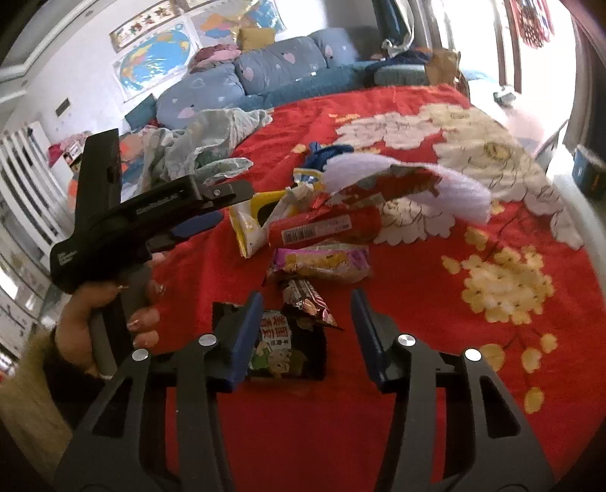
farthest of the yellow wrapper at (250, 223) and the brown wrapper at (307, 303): The yellow wrapper
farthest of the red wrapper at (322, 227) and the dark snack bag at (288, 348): The red wrapper
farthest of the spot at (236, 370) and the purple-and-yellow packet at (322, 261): The purple-and-yellow packet at (322, 261)
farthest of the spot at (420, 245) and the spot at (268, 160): The spot at (268, 160)
